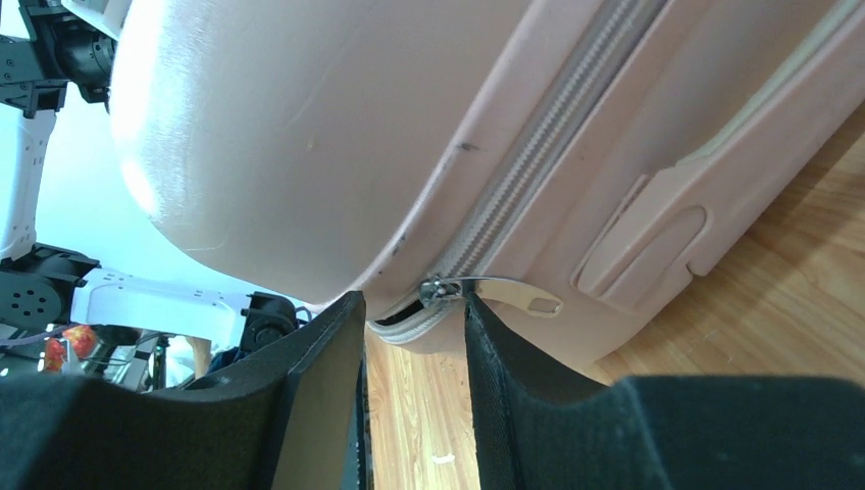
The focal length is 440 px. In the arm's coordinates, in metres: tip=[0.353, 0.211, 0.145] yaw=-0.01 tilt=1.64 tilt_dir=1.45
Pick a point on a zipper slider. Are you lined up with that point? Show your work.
Zipper slider: at (439, 291)
Spot straight below the gripper: (411, 300)
Offset right in the image ~ 0.011 m
Offset up in the image ~ -0.002 m
Image right, in the arm's axes = (cos(yaw), sin(yaw)) = (cos(-0.01), sin(-0.01)) = (1.000, -0.010)
Image up, in the arm's axes = (-sin(yaw), cos(yaw)) = (0.010, 1.000)
Move = offset right * image right + offset up * image up = 0.011 * (1.000, -0.010) + (-0.002) * (0.010, 1.000) = (0.011, -0.002) m
Goal = tip + move = (0.353, 0.211) + (0.011, -0.002) = (0.364, 0.209) m
Length of the move = sqrt(0.011**2 + (-0.002)**2) = 0.011 m
Lined up (within 0.02 m)? 0.011 < 0.02, so yes
